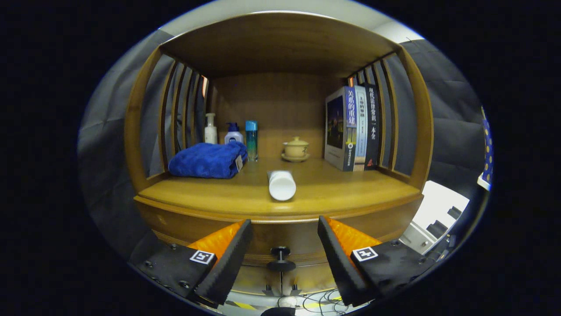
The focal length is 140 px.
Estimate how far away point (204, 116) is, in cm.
44.5
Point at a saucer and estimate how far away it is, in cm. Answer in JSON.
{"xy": [296, 159], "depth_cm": 44.3}
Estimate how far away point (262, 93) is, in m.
0.476
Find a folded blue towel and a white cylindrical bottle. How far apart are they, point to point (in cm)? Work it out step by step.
Folded blue towel: at (207, 160), depth ≈ 28.0 cm
White cylindrical bottle: at (282, 184), depth ≈ 19.7 cm
Offset in the image plane ≈ 16.9 cm
Depth offset = 28.0 - 19.7 = 8.3 cm
Total distance = sqrt(offset in the image plane^2 + depth offset^2) = sqrt(16.9^2 + 8.3^2) = 18.8 cm
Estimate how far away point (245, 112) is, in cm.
49.2
